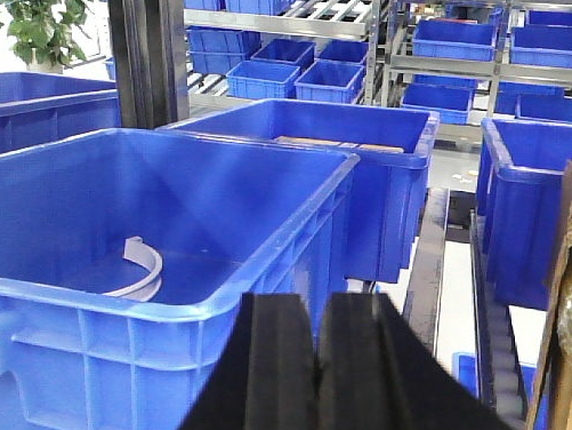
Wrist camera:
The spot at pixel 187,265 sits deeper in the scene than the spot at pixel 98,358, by 16.0 in.
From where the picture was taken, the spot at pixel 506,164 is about 25.5 in away.
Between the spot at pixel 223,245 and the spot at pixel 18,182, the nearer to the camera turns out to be the spot at pixel 18,182.
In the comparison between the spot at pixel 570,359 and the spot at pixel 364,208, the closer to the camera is the spot at pixel 570,359.
